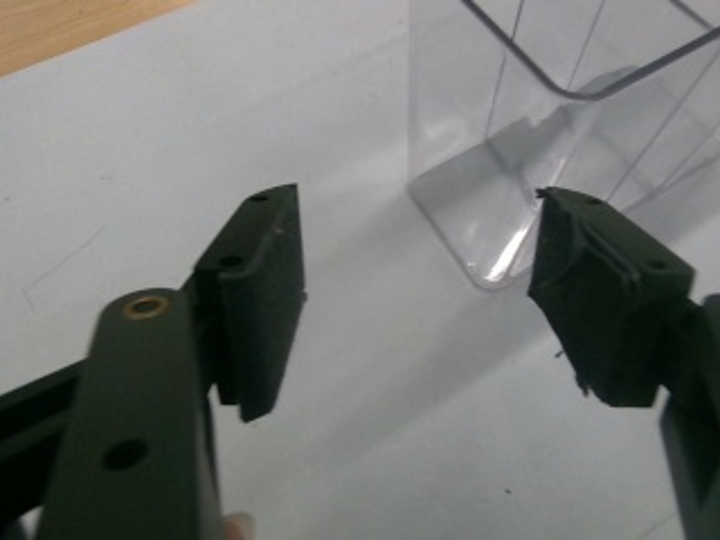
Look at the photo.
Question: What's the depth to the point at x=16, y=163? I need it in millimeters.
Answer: About 220 mm.

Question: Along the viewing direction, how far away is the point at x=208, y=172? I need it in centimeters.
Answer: About 21.2 cm.

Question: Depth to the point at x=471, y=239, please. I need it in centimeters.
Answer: About 17.9 cm.

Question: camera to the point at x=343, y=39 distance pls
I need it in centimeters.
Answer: About 24.0 cm.

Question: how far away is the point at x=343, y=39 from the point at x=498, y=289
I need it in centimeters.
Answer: About 14.7 cm.

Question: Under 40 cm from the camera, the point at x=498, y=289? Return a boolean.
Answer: True

